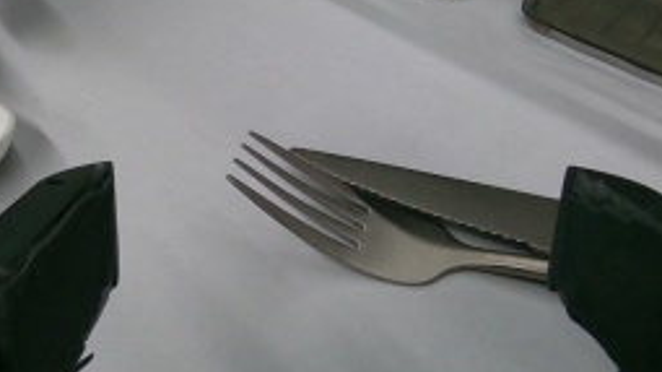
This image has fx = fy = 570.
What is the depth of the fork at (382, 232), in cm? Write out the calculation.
True size ≈ 2.0 cm
Endpoints: (366, 272), (394, 207)
Size in the image = √((394 - 366)² + (272 - 207)²) = 71 px
Distance from the camera = focal length × true size / size in the image = 570 × 2.0 / 71 = 16.1 cm
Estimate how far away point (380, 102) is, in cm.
19.0
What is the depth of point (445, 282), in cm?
14.6
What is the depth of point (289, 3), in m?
0.233
